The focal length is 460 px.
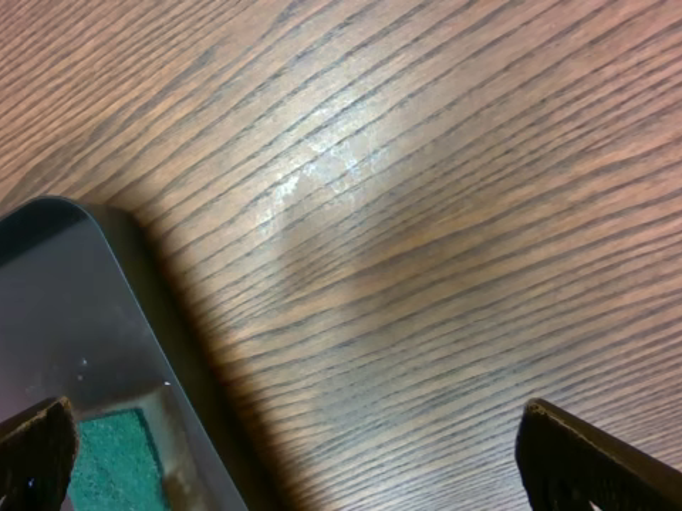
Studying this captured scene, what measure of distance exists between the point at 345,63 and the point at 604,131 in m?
0.11

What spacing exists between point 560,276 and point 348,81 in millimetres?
123

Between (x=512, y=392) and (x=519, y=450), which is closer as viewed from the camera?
(x=519, y=450)

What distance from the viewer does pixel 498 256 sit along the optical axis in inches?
8.15

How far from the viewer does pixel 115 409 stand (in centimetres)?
23.2

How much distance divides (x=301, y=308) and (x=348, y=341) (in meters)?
0.03

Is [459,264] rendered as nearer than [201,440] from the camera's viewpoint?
Yes

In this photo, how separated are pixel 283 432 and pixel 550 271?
0.477 ft

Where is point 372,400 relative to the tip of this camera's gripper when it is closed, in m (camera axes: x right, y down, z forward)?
(0.025, 0.035, 0.129)

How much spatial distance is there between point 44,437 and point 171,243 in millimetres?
146

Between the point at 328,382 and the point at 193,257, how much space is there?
89 millimetres

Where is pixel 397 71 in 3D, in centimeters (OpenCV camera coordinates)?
(2.3, -7.8, 19.7)

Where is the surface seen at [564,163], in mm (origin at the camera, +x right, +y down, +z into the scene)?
(91, -38, 199)

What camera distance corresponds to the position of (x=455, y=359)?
216mm

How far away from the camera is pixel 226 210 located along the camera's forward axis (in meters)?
0.21

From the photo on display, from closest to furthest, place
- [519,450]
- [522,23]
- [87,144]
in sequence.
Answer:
1. [519,450]
2. [522,23]
3. [87,144]

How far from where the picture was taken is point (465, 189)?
8.00 inches

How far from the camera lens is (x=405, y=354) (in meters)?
0.22

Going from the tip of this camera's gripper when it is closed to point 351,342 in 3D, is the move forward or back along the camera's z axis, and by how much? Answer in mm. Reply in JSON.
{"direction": "forward", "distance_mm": 124}

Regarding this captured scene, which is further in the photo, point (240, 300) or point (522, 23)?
point (240, 300)

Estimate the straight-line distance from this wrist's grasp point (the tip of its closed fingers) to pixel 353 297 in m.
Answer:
0.12

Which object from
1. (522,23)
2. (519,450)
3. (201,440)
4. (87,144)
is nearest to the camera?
(519,450)

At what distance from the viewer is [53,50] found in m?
0.20

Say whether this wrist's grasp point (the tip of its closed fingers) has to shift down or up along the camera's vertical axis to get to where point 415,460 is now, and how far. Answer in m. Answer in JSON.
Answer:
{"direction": "down", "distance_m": 0.065}

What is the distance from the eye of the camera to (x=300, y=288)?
216mm

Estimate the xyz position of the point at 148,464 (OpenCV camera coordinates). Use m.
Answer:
(-0.095, 0.103, 0.218)

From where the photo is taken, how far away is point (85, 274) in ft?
0.72
